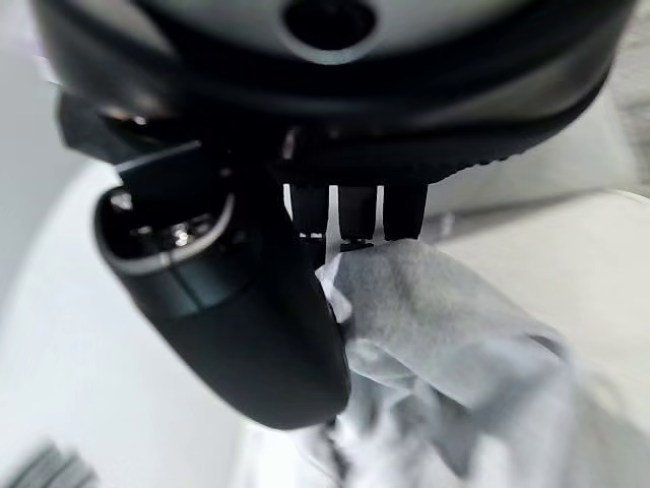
**Which is farther from the spot the photo was taken from, the surface at (646, 307) or the surface at (323, 232)?**
surface at (646, 307)

**Can you tell how far the surface at (361, 262) is from the camera? Give it in meters. Round it. Just the number.**
0.12

**In this image, is the surface at (568, 224) over 0.5 m away from the camera? True or false?**
false

**What's the distance between the surface at (329, 316) and the surface at (587, 263)? Give it in meters. Round it. Just the number.**
0.26

**Is the surface at (382, 350) nearer the camera than the surface at (587, 263), or is it the reverse?**
surface at (382, 350)

